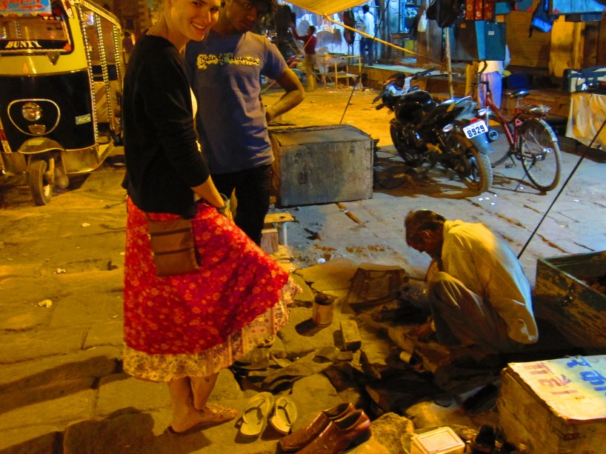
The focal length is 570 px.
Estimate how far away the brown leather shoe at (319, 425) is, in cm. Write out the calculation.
Edges: (280, 450), (352, 403)
Real size parallel to the image plane ~ 40.7 cm
Apparent size = sqrt((352 - 280)**2 + (450 - 403)**2) = 86 px
Depth = focal length * real size / apparent size = 570 * 40.7 / 86 = 269.8 cm
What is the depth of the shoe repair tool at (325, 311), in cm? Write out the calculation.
Edges: (325, 293), (321, 326)
Real size parallel to the image plane ~ 23.1 cm
Apparent size = sqrt((325 - 321)**2 + (326 - 293)**2) = 33 px
Depth = focal length * real size / apparent size = 570 * 23.1 / 33 = 399.0 cm
